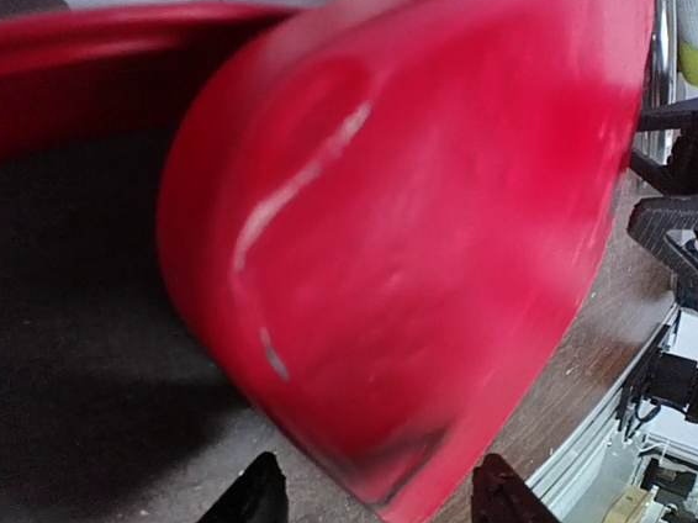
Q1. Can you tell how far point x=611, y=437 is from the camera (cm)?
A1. 35.7 centimetres

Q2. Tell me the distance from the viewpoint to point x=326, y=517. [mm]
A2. 134 millimetres

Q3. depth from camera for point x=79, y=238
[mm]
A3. 78 millimetres

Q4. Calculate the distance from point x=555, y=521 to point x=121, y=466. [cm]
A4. 10.1 centimetres

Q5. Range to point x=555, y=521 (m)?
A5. 0.059 metres

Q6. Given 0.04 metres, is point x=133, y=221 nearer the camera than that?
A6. Nope

